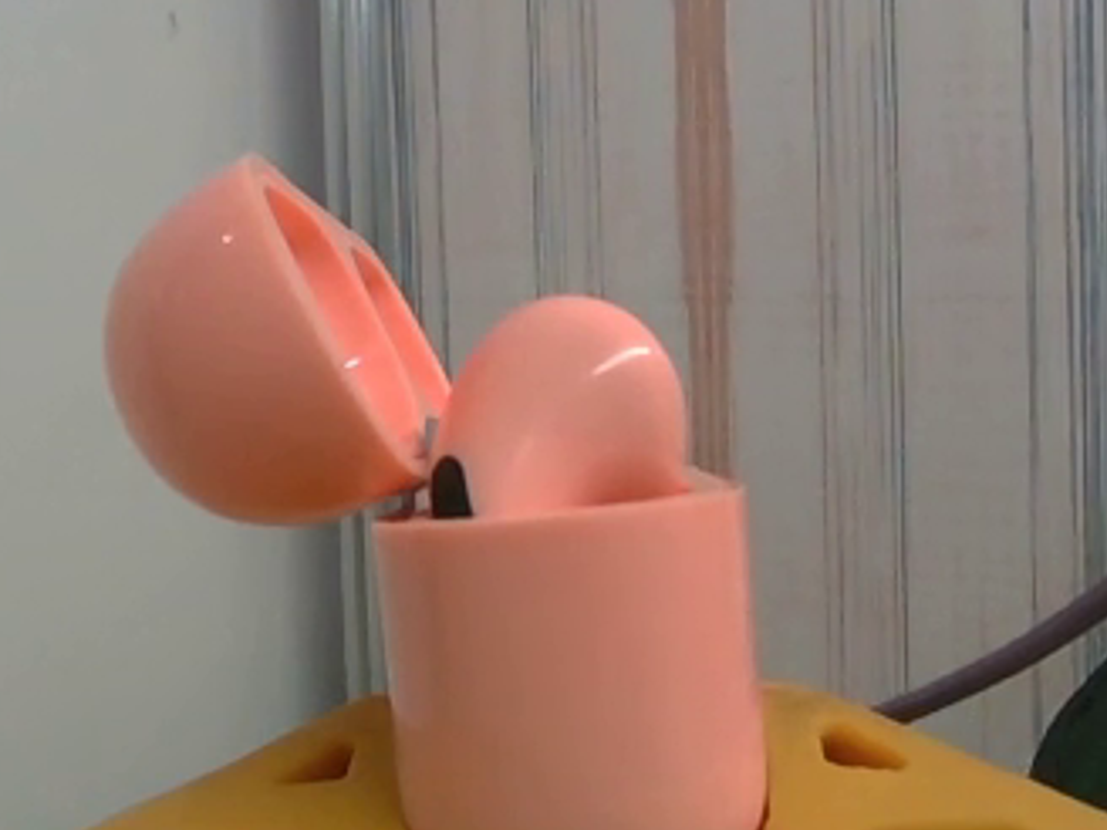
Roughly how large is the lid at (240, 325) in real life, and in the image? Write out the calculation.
Physical span ≈ 2.1 cm
Opposite edges: (165, 213), (362, 508)
Span in the image = √((362 - 165)² + (508 - 213)²) = 355 px
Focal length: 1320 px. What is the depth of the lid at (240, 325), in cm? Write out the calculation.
Depth = focal length · physical span / span in the image = 1320 · 2.1 / 355 = 7.8 cm
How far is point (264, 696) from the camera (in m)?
0.933
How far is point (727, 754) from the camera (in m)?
0.074
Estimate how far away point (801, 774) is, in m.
0.079
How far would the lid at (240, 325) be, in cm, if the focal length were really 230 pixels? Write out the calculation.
Depth = focal length · physical span / span in the image = 230 · 2.1 / 355 = 1.4 cm
